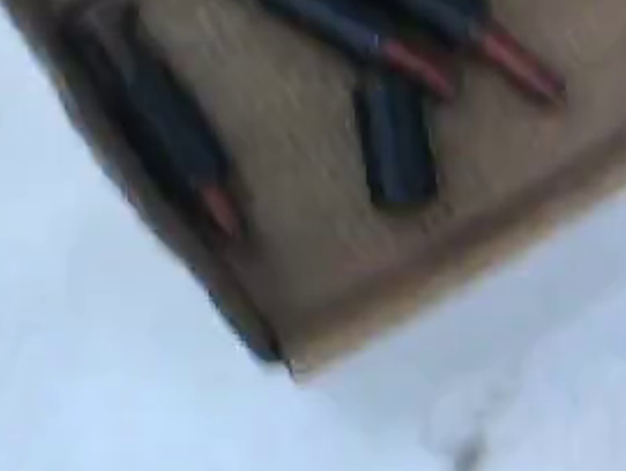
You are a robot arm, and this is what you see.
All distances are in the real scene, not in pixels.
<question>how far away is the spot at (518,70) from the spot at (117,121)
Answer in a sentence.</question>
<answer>A string stretched from the spot at (117,121) to the spot at (518,70) would measure 104 millimeters.</answer>
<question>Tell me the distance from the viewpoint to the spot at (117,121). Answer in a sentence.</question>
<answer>Looking through the camera, the spot at (117,121) is about 292 millimeters away.</answer>
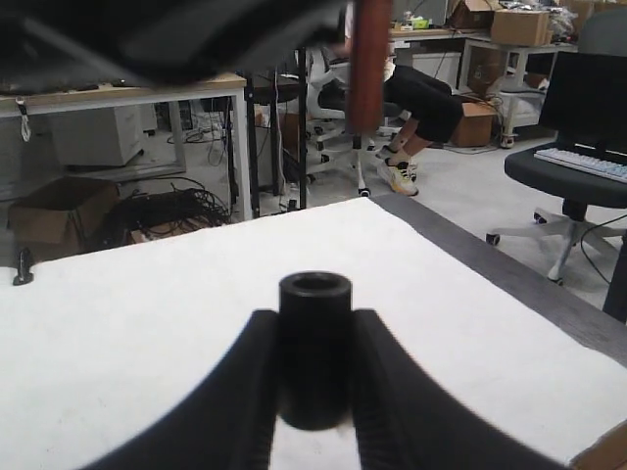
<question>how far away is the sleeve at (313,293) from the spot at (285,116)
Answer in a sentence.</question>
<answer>A string stretched from the spot at (285,116) to the sleeve at (313,293) would measure 2510 millimeters.</answer>
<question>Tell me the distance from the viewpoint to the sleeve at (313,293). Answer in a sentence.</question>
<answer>Looking through the camera, the sleeve at (313,293) is about 108 millimeters away.</answer>
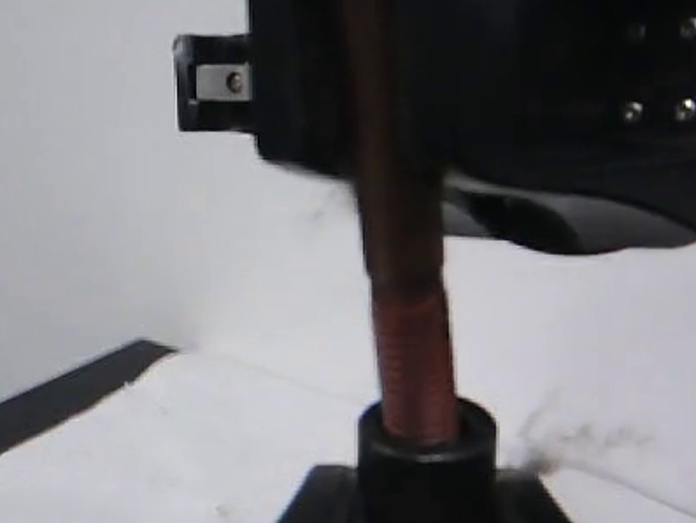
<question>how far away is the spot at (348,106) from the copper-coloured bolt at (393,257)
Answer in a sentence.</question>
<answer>A string stretched from the copper-coloured bolt at (393,257) to the spot at (348,106) would measure 17 millimeters.</answer>
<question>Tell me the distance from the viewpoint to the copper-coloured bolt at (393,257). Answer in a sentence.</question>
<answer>Looking through the camera, the copper-coloured bolt at (393,257) is about 96 millimeters away.</answer>
